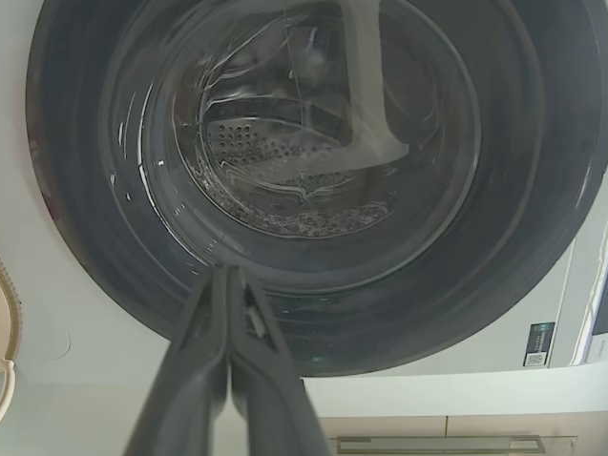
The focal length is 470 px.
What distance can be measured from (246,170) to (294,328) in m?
0.164

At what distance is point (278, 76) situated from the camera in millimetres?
410

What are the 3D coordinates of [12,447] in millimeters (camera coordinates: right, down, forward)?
(-419, 323, 610)

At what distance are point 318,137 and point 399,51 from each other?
0.098 m

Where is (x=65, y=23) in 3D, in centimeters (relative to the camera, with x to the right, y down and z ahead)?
(-16.9, -14.7, 30.8)

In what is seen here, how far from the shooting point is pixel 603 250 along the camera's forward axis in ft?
1.508

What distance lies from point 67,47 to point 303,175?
0.234 metres

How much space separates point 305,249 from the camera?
486 millimetres

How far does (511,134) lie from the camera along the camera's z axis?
1.260 feet

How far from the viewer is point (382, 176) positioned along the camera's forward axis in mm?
442

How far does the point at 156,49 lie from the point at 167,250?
7.36 inches

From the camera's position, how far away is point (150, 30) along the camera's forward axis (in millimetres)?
347

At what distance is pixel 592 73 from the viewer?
0.351 meters

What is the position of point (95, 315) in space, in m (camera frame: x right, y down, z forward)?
(-0.223, 0.095, 0.473)

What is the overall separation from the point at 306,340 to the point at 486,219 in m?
0.195

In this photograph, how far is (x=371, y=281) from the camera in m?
0.462

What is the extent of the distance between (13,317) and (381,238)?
0.364 metres

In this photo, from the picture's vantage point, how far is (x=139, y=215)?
1.381ft
